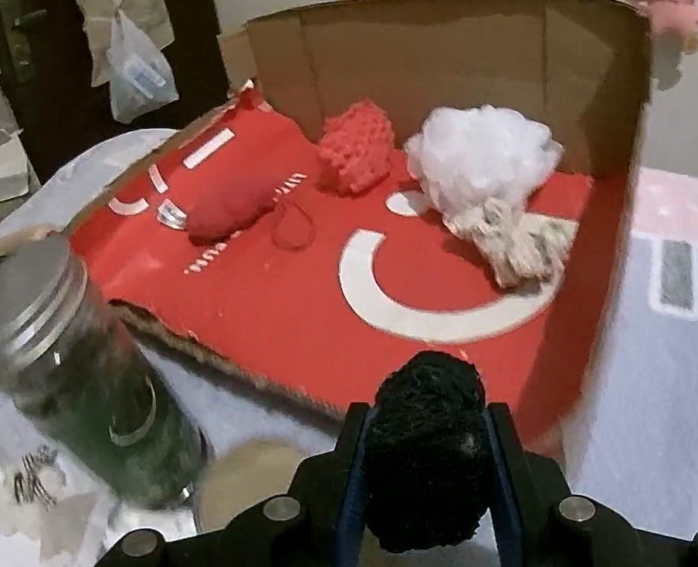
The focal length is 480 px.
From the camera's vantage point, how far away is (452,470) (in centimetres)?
9.1

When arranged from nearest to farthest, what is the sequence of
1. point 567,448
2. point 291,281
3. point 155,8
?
point 567,448
point 291,281
point 155,8

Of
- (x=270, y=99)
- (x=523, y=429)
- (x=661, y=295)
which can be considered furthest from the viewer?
(x=270, y=99)

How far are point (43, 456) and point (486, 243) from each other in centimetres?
29.1

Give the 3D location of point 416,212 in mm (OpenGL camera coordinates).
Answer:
(47, 50, -331)

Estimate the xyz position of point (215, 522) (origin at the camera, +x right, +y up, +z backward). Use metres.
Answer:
(-0.038, -0.063, -0.114)

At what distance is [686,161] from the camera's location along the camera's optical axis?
3.257ft

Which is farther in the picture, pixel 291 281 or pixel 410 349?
pixel 291 281

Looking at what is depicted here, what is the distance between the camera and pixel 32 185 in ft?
3.41

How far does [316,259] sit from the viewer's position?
0.31 meters

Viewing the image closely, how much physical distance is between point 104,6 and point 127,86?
0.27 metres

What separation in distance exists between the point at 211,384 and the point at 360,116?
0.736ft

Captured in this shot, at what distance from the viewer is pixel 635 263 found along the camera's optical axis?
24.9cm

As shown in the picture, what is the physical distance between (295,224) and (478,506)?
0.918 feet

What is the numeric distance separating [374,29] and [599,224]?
23.2 centimetres

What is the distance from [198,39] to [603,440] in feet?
5.61

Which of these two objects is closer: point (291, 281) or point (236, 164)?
point (291, 281)

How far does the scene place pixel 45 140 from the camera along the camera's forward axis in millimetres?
1085

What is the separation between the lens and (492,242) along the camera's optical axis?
0.26 m

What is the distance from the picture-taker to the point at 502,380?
0.689ft

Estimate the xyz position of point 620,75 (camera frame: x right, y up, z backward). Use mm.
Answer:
(177, 143, -261)

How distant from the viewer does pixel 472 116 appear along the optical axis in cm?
28.9
